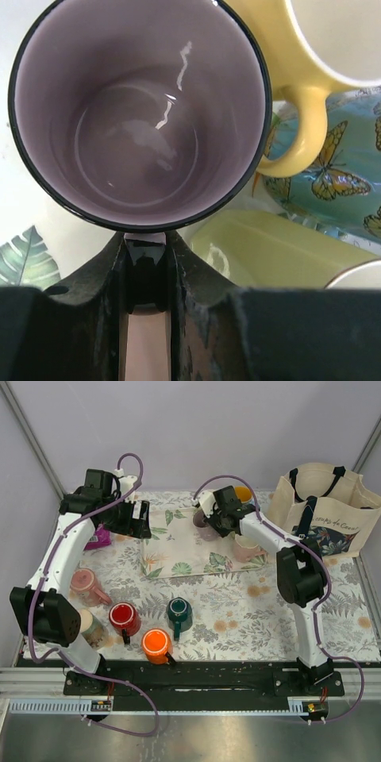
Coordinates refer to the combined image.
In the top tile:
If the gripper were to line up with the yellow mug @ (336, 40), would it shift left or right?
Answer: right
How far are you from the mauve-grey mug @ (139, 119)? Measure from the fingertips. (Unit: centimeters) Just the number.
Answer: 6.1
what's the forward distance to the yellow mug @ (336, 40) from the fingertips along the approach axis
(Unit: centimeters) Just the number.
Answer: 5.6
